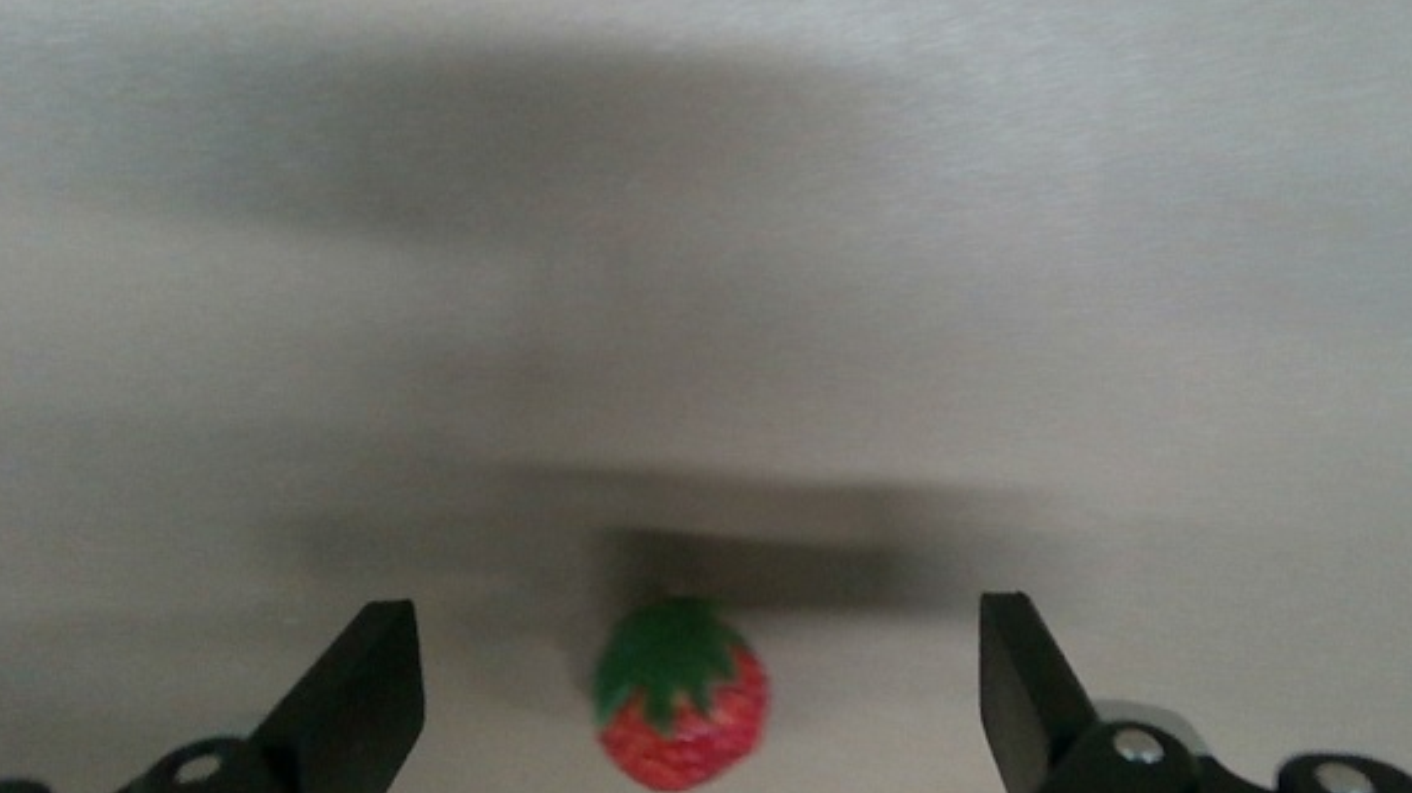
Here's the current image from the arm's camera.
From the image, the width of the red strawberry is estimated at three centimetres.
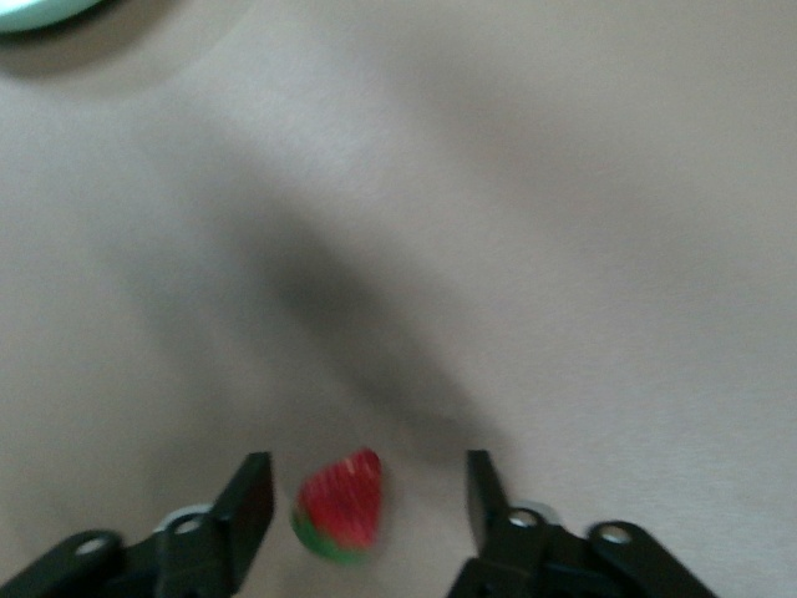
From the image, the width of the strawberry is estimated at three centimetres.
